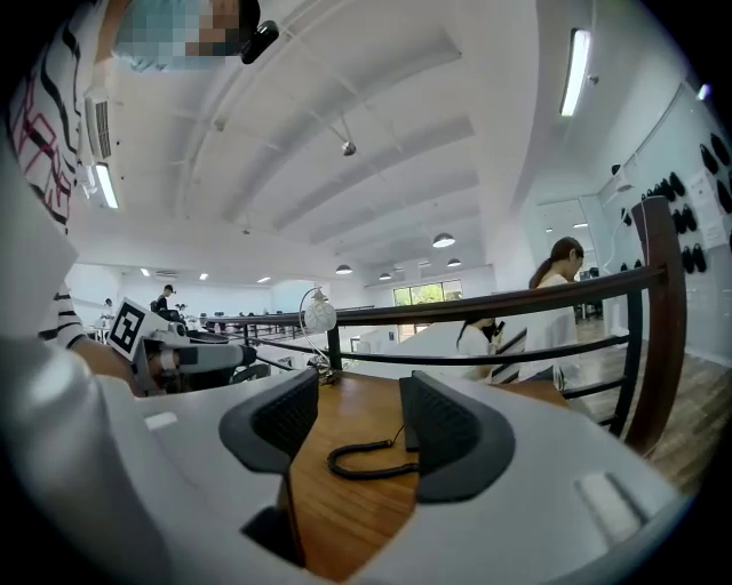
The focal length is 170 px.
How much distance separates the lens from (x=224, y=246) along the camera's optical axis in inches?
180.65

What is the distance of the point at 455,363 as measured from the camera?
624 mm

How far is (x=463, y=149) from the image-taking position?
2.770 meters

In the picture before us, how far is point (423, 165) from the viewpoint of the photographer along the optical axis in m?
3.330

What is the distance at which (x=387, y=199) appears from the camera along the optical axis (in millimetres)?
4575

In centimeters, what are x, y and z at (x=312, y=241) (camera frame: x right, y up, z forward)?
(-194.8, 188.0, 636.5)

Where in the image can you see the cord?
(371, 475)

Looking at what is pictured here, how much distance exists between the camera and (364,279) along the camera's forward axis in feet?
24.586

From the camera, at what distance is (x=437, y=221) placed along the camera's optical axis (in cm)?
550.4

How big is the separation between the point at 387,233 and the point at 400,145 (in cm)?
350.5

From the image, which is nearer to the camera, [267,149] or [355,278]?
[267,149]

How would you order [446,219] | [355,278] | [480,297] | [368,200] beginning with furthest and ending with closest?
[355,278], [446,219], [368,200], [480,297]

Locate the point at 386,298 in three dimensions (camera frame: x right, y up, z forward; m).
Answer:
(1.028, -0.379, 7.892)

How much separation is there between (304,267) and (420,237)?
4634 millimetres

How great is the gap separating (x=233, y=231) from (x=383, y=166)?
4889 mm

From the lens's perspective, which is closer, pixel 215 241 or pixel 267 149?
pixel 267 149

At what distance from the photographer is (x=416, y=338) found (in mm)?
2238

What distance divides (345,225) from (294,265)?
2402mm
